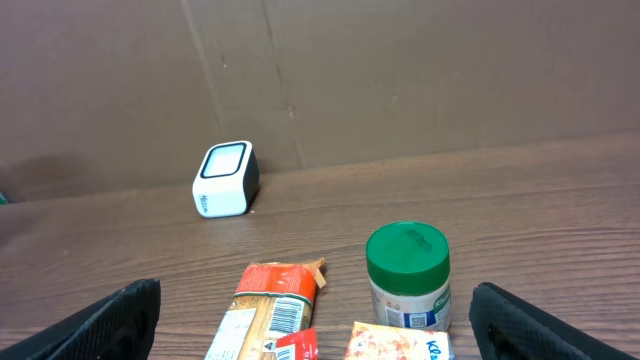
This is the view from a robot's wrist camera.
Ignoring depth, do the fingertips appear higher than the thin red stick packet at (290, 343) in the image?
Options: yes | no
yes

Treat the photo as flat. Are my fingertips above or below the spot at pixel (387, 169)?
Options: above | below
below

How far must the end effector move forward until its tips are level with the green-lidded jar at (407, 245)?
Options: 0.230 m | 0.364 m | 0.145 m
0.145 m

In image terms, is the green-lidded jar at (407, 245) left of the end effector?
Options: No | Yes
No

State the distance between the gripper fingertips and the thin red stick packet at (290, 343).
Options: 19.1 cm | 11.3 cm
19.1 cm

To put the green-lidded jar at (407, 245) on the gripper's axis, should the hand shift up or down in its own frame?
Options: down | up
down

